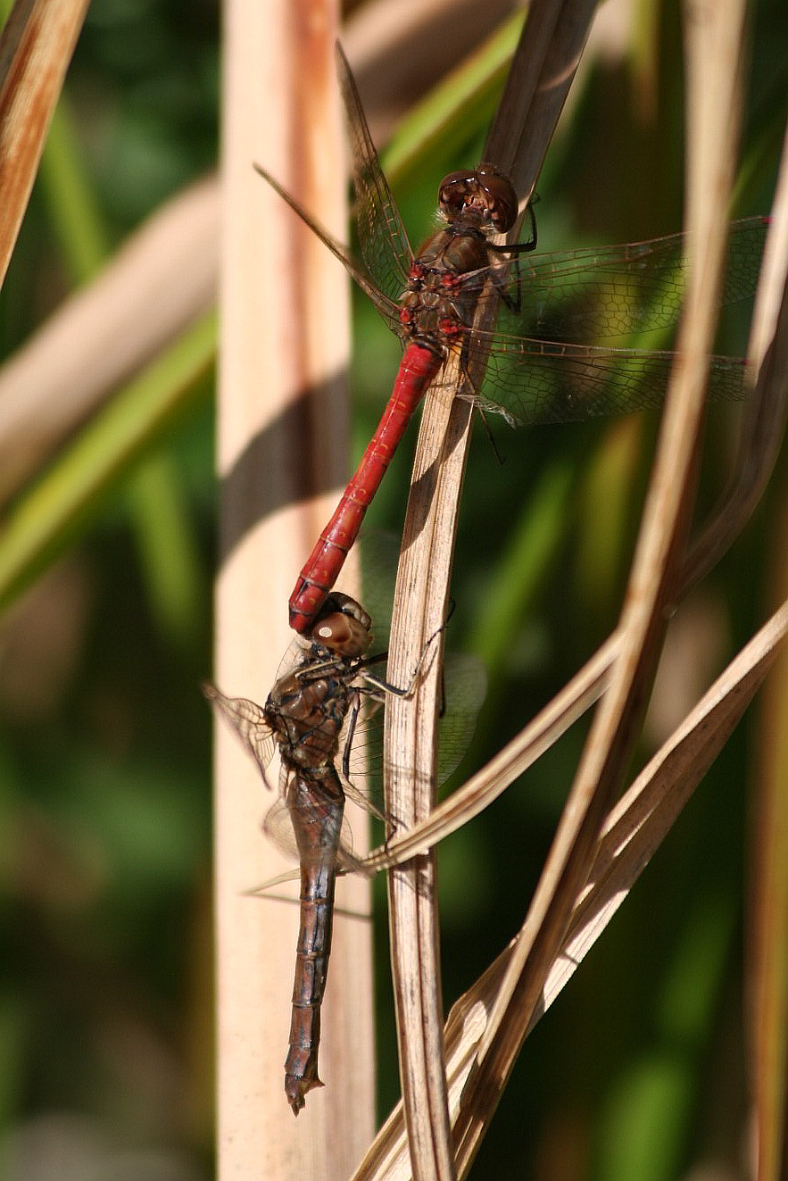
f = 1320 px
**distance the point at x=0, y=881 and the mating dragonfly pair seen at x=513, y=385
A) 1.6 centimetres
B) 7.7 centimetres
C) 3.5 centimetres**
B)

**Is it the case that the point at x=0, y=881 lies farther from the camera than the mating dragonfly pair?
A) Yes
B) No**
A)

**How far away does the point at x=26, y=785 sit from the point where this was shot?
A) 14.0 centimetres
B) 25.5 centimetres**
A)

**Straight-line distance, the point at x=322, y=241 to the point at x=696, y=979?
A) 12.4 centimetres
B) 6.7 centimetres**
B)

**i need the depth for the point at x=696, y=979
A) 11.0 centimetres
B) 19.4 centimetres
C) 34.0 centimetres**
A)

**Estimate the distance from the camera to the point at x=322, y=241.
A) 25.5 centimetres
B) 15.7 centimetres
C) 9.7 centimetres
D) 41.4 centimetres**
C)

